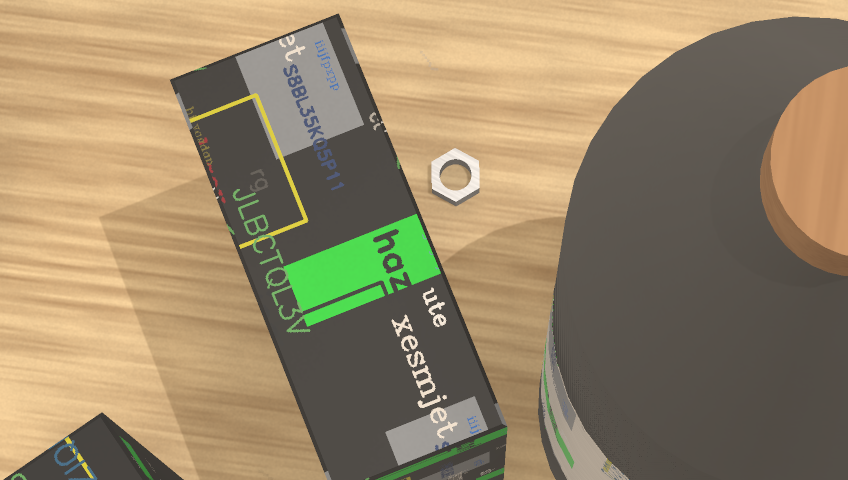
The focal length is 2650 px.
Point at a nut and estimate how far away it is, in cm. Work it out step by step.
Pixel: (453, 160)
Edges: (454, 148), (456, 205)
Apparent size = √((456 - 454)² + (205 - 148)²) = 57 px
Real size ≈ 1.6 cm
Depth = focal length · real size / apparent size = 2650 · 1.6 / 57 = 74.4 cm
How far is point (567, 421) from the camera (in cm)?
58.0
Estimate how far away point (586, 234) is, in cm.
47.1
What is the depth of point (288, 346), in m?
0.529
